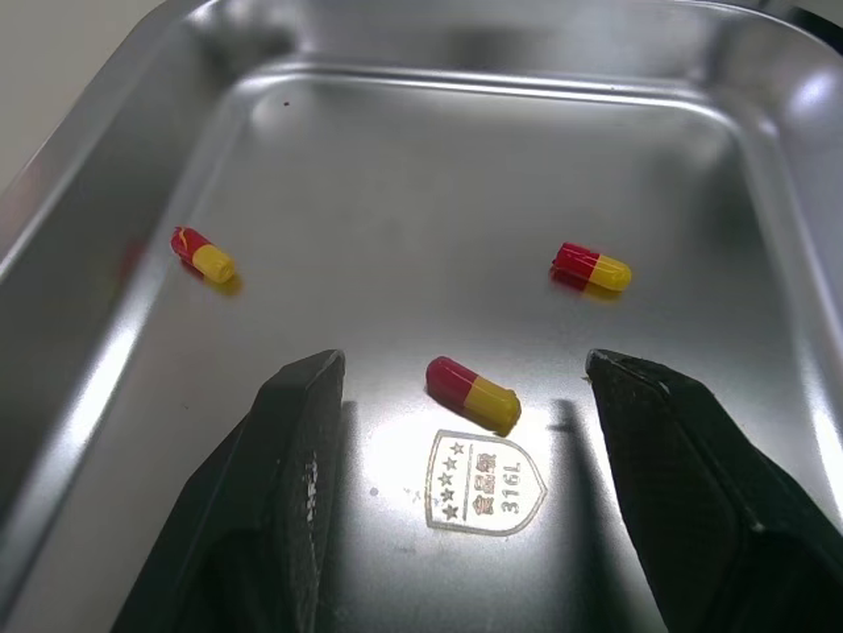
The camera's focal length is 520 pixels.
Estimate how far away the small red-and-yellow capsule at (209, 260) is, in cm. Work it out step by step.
Physical span ≈ 1.9 cm
Edge pixels: (173, 233), (231, 277)
Span in pixels = √((231 − 173)² + (277 − 233)²) = 73 px
Distance from the camera = focal length × physical span ÷ span in pixels = 520 × 1.9 ÷ 73 = 13.5 cm
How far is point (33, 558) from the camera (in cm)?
9.5
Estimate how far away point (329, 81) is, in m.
0.17
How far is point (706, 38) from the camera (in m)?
0.15
